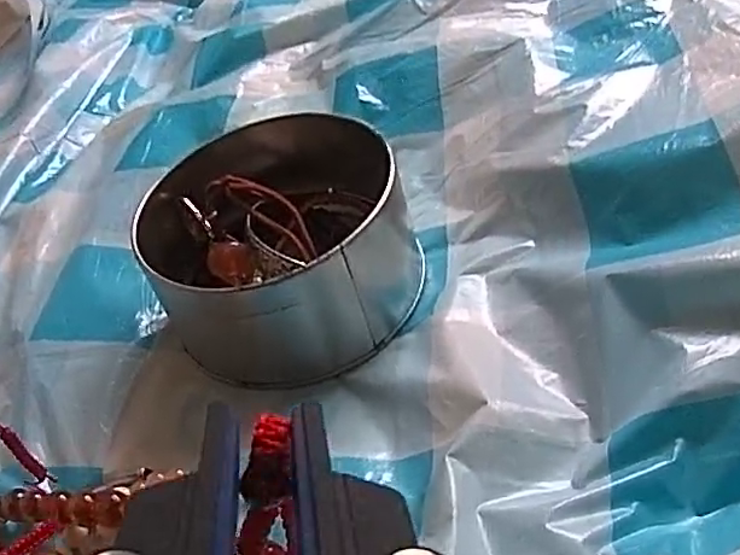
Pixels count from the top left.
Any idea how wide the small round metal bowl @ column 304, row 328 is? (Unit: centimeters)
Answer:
Approx. 8.7 centimetres
